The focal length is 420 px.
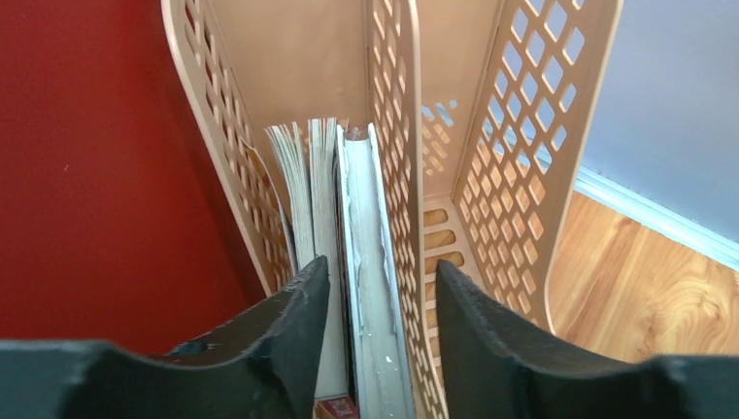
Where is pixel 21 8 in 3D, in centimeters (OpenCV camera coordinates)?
(-7.2, -4.2, 9.1)

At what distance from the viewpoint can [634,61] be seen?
0.376 m

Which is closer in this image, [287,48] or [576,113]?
[576,113]

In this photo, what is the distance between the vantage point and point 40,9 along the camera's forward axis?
96 millimetres

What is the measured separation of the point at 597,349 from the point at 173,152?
0.347 meters

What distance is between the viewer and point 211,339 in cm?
8.1

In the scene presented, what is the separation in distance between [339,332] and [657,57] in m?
0.386

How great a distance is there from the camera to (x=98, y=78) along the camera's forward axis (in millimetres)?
116

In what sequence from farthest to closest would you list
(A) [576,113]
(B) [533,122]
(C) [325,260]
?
(B) [533,122] → (A) [576,113] → (C) [325,260]

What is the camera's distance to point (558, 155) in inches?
8.41

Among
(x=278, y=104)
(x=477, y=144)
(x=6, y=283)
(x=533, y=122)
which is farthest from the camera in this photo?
(x=477, y=144)

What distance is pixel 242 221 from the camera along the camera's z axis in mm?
177

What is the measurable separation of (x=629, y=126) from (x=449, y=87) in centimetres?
25.3

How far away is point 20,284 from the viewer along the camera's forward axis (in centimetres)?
8.5

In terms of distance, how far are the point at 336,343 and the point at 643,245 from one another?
36.8cm

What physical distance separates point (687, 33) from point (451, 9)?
23.6 centimetres

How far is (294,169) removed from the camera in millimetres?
178

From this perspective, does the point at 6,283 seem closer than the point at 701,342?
Yes

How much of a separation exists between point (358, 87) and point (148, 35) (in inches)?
5.55

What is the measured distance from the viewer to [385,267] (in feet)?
0.449

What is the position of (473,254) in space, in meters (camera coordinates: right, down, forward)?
(0.095, 0.041, 0.379)

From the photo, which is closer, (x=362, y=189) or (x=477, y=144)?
(x=362, y=189)

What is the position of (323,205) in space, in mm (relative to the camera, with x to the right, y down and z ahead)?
(-18, -1, 166)
